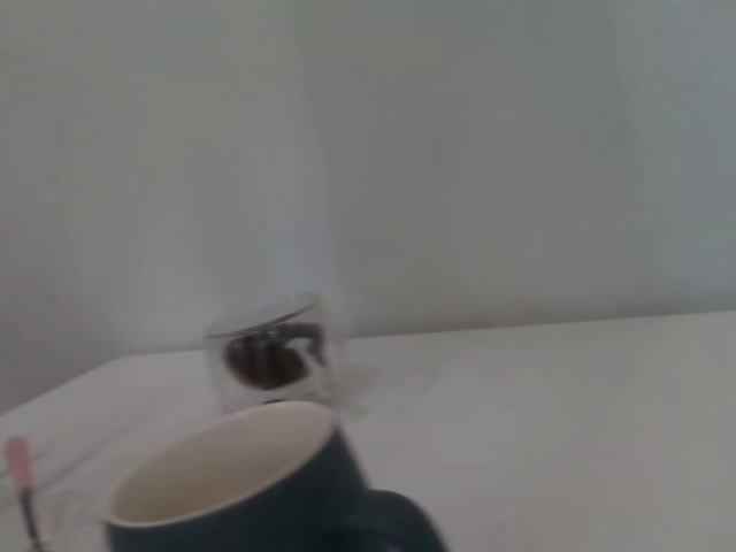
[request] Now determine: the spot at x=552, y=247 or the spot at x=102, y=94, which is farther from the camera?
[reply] spot at x=102, y=94
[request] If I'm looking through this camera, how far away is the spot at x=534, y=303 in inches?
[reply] 22.9
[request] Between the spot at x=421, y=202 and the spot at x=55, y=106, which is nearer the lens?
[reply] spot at x=421, y=202
